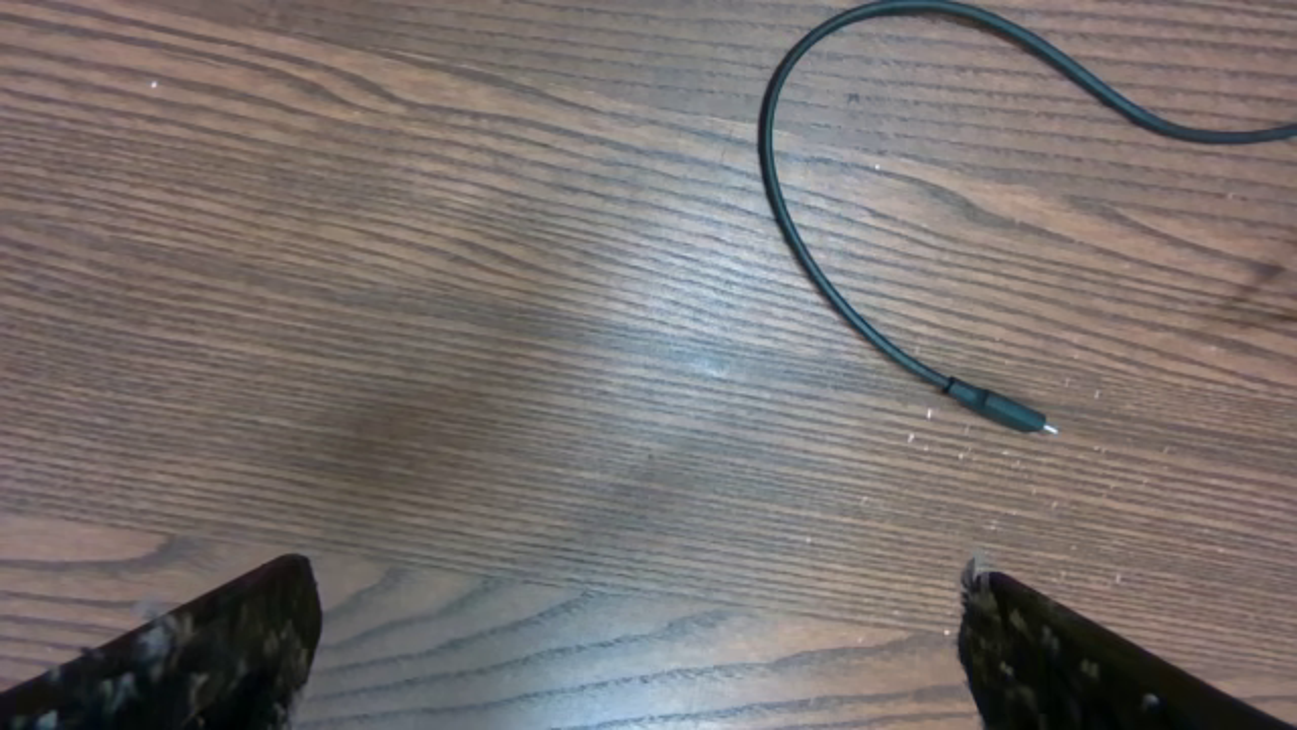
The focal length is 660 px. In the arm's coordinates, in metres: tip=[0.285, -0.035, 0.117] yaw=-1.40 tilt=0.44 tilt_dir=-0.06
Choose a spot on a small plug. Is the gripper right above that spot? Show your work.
Small plug: pixel (983, 402)
Spot straight below the gripper: (607, 457)
Offset right in the picture ≈ 0.130 m
Offset up in the picture ≈ 0.019 m
Picture right, in the arm's axes = (cos(yaw), sin(yaw)) = (cos(-1.40), sin(-1.40)) = (0.170, -0.985)
Picture up, in the arm's axes = (-sin(yaw), cos(yaw)) = (0.985, 0.170)
Move = offset right × picture right + offset up × picture up = 0.130 × (0.170, -0.985) + 0.019 × (0.985, 0.170) = (0.041, -0.125) m
New position = tip + move = (0.285, -0.035) + (0.041, -0.125) = (0.326, -0.160) m
Distance to move = √(0.041² + (-0.125)²) = 0.132 m
Lined up (within 0.02 m)? 0.132 ≥ 0.02, so no
